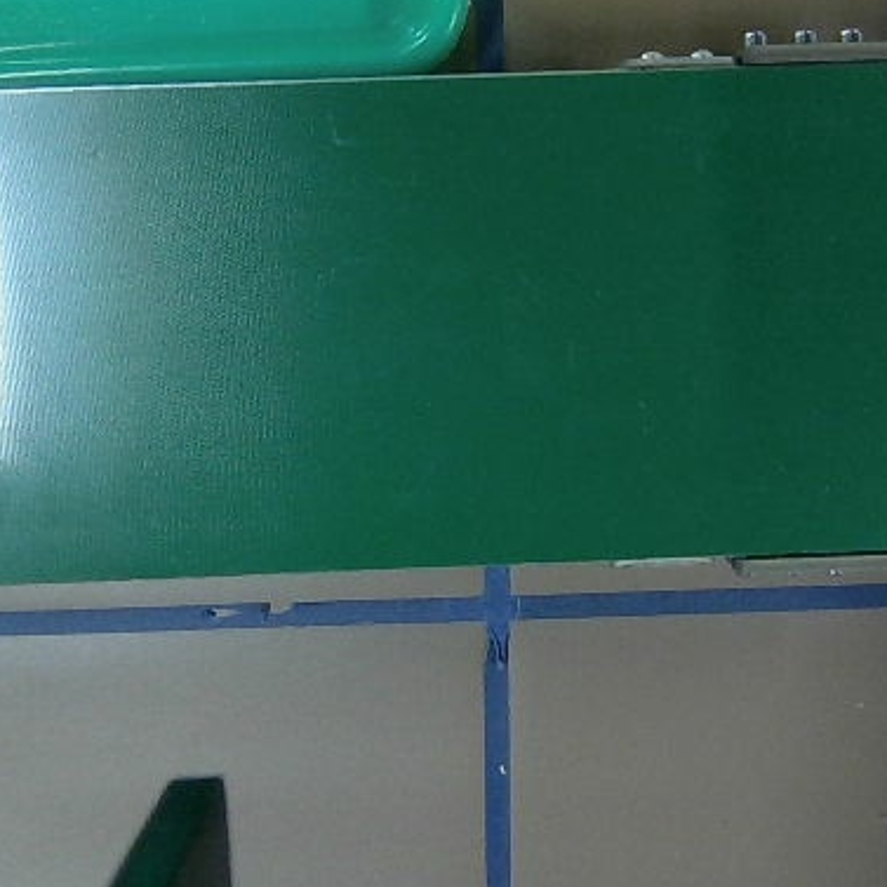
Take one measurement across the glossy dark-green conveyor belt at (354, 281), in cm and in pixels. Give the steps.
True size ~ 14.7 cm
Endpoints: (348, 80), (364, 566)
Size in the image = sqrt((364 - 348)**2 + (566 - 80)**2) = 486 px
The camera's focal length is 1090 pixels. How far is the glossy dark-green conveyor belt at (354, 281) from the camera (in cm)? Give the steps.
Distance = focal length * true size / size in the image = 1090 * 14.7 / 486 = 33.0 cm
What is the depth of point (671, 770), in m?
0.438
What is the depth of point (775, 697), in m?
0.433
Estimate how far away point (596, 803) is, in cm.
44.1
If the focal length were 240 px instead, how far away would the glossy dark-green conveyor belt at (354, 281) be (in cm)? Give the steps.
Distance = focal length * true size / size in the image = 240 * 14.7 / 486 = 7.3 cm
